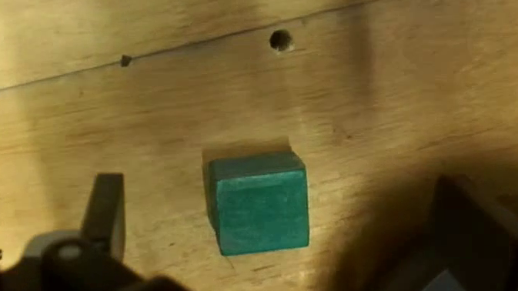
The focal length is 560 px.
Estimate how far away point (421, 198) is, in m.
0.264
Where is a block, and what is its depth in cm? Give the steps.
Pixel: (256, 184)
Edge pixels: (252, 155), (264, 251)
Span in the image = √((264 − 252)² + (251 − 155)²) = 97 px
True span ≈ 4.2 cm
Distance from the camera = focal length × true span ÷ span in the image = 560 × 4.2 ÷ 97 = 24.2 cm
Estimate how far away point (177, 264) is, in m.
0.272
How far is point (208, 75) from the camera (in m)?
0.250
